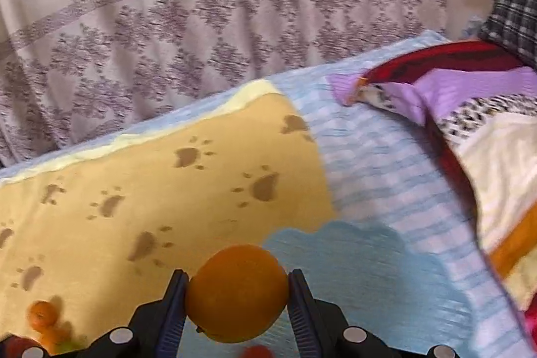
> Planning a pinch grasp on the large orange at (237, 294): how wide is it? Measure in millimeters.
39 mm
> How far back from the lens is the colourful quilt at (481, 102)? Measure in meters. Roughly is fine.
0.24 m
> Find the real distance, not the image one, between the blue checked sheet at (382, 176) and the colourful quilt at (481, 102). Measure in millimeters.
155 mm
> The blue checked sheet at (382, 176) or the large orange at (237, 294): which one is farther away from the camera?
The blue checked sheet
